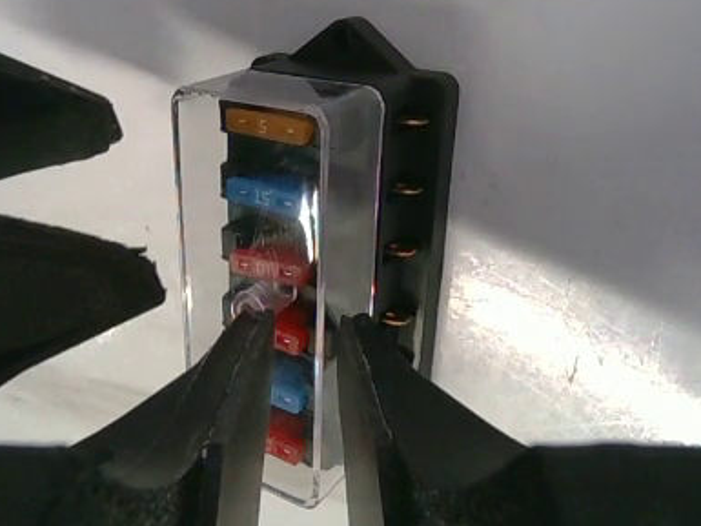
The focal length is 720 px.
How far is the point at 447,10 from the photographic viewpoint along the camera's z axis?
0.151 meters

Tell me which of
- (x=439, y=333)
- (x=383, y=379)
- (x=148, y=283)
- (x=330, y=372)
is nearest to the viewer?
(x=383, y=379)

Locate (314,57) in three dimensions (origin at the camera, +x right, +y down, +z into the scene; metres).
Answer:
(-0.009, -0.048, 0.166)

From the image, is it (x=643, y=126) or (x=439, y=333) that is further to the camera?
(x=439, y=333)

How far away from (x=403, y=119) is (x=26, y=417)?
23.4 cm

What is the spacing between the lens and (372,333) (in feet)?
0.415

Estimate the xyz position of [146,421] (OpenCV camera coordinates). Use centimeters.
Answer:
(-2.5, 1.9, 8.6)

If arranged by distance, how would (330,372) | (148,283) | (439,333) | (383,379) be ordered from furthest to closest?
(439,333) → (330,372) → (148,283) → (383,379)

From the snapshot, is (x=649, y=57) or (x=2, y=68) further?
(x=2, y=68)

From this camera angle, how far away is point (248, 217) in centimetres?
15.1

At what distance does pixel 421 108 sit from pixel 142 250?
0.109 m

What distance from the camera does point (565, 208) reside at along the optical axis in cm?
15.3

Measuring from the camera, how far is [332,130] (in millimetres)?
134

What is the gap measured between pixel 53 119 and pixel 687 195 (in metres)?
0.146

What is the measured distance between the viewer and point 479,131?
0.157m

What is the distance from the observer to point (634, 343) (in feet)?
0.510

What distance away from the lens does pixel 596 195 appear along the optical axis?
149 millimetres

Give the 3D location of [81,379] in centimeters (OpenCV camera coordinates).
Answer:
(-10.3, 4.5, 27.1)

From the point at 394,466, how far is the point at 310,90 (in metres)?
0.089

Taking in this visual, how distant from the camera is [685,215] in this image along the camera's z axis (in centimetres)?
14.2

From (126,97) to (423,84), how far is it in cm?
9.8

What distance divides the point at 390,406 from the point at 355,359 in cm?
2.3
